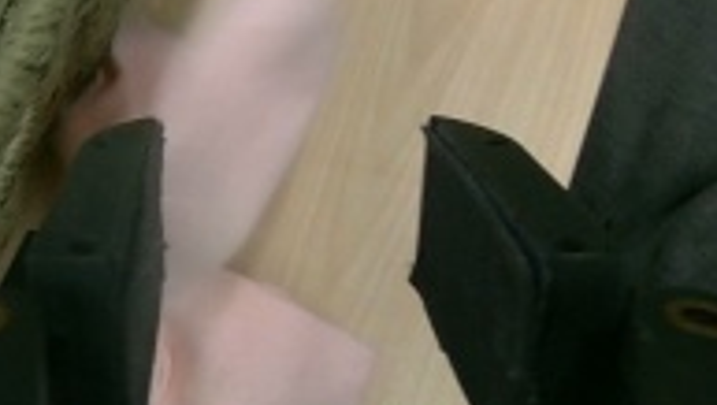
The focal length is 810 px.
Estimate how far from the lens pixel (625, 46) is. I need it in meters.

The distance from the camera to pixel (625, 46) is 0.415 m.

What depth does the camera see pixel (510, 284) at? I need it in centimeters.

Relative to the camera, pixel (510, 284) sits at a depth of 7.9 cm.

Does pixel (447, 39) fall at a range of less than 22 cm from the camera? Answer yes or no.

no

